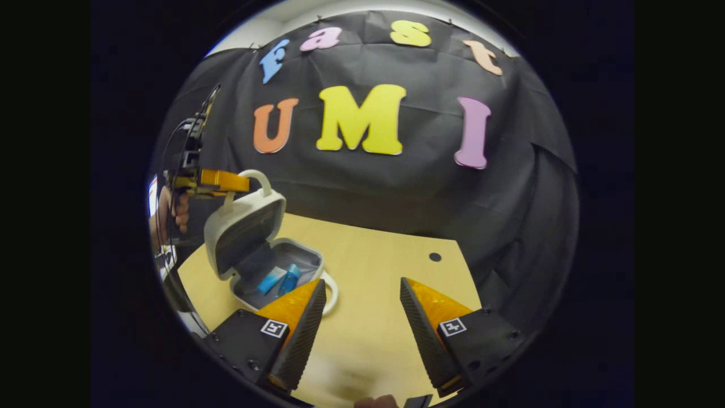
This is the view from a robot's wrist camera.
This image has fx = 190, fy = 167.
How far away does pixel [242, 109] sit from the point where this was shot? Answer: 0.765 metres
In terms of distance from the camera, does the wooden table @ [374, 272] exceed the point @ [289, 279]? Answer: yes
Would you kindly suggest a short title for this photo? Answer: Robot gripper facing an open case
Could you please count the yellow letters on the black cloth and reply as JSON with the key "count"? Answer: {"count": 2}
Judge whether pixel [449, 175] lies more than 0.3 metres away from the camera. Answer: yes
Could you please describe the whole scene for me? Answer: A fisheye view shows a light wooden table in front of a wall covered with black cloth, which has colourful letters on it. An open case with blue items inside sits on the left of the table, and another gripper with orange parts is near its handle. Two black and orange gripper fingers reach in from the bottom of the view.
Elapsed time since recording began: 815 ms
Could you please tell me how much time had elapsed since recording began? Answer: 815 ms
